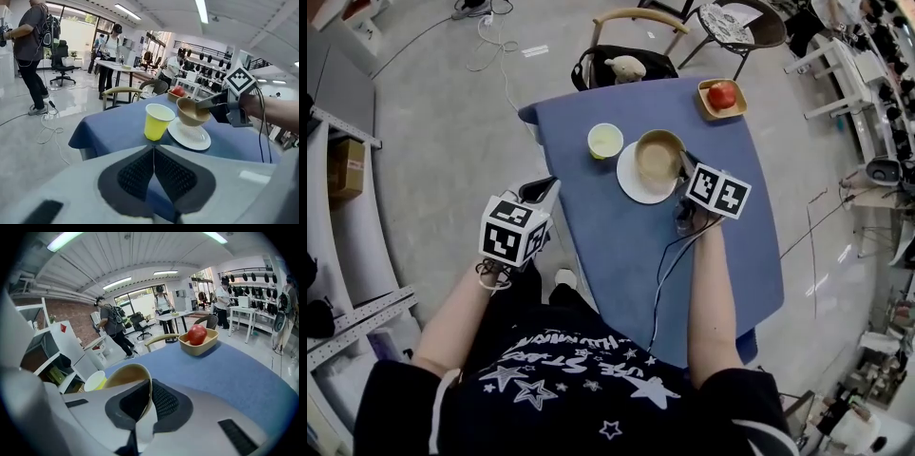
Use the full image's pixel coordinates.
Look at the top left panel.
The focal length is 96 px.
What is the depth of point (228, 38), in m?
2.884
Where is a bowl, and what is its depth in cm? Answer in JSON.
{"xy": [192, 111], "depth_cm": 31.7}
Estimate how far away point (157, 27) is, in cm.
420.5
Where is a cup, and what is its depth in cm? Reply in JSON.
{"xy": [158, 120], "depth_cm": 20.8}
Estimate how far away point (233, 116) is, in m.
0.221
